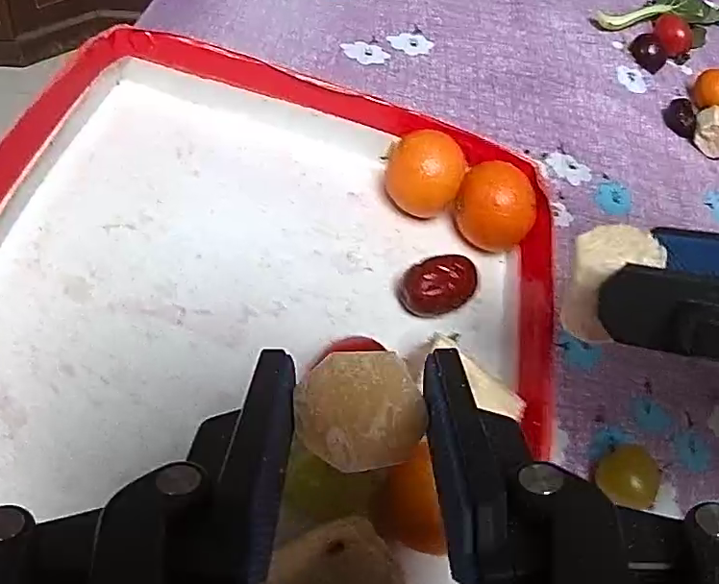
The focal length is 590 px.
how far away is the red-rimmed white tray located at column 156, row 47 from the camera in this shot
23.2 cm or so.
Give the depth of the red date located at column 439, row 284 relative to the camera.
Roughly 20.8 cm.
distance from camera to pixel column 458, row 23?
It's roughly 33.9 cm from the lens.
Could you estimate how far pixel column 165, row 119 is from the camera?
Estimated at 24.1 cm.
need distance pixel column 517, row 279 to the red-rimmed white tray located at column 156, row 47
That's roughly 18.3 cm.
